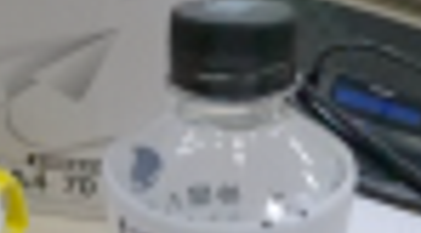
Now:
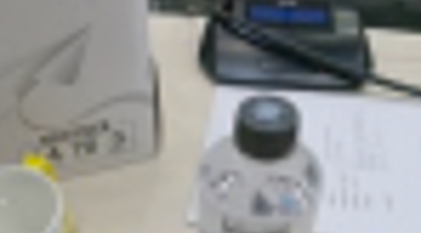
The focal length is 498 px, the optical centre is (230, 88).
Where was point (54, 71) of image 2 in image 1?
[58, 74]
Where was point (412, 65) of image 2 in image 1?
out of view
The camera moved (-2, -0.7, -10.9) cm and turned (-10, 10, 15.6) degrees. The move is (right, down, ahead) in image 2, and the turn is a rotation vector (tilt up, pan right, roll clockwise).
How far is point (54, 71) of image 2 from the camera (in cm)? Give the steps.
Same point in image 1: (58, 74)
Lens distortion: too large to triangulate
Depth ≈ 37.7 cm
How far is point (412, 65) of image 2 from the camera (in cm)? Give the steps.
Same point in image 1: out of view, so can't triangulate
Depth ≈ 64.6 cm
